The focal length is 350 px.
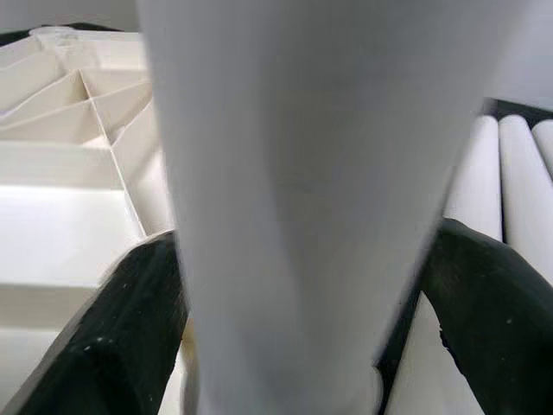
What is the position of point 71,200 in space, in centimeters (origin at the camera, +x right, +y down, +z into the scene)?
(-12.8, -0.2, 21.7)

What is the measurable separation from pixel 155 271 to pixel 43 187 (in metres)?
0.202

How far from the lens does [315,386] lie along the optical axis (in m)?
0.065

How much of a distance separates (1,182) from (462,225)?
0.264 metres

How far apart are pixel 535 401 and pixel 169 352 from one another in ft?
0.207

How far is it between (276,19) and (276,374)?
0.058m

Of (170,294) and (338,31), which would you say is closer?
(338,31)

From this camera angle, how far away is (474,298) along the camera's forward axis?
0.220 feet

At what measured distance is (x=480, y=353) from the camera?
2.53 inches

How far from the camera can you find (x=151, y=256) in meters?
0.071

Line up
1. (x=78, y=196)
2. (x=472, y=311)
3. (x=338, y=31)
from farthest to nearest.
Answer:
(x=78, y=196) > (x=472, y=311) > (x=338, y=31)

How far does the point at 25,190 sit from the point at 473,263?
0.251 metres

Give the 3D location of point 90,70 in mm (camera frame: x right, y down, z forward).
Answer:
(-191, -137, 356)

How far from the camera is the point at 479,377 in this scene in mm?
65

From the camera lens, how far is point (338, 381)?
0.224 ft

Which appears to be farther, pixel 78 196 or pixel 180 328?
pixel 78 196

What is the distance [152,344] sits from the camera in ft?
0.206

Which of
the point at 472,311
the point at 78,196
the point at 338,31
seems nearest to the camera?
the point at 338,31

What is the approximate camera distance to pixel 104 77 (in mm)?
351

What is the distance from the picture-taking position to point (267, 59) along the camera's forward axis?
0.048 meters

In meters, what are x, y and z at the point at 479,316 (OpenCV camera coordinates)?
(0.038, 0.021, 0.065)

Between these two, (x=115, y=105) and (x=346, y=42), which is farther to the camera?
(x=115, y=105)

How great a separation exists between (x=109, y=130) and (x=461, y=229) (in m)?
0.287
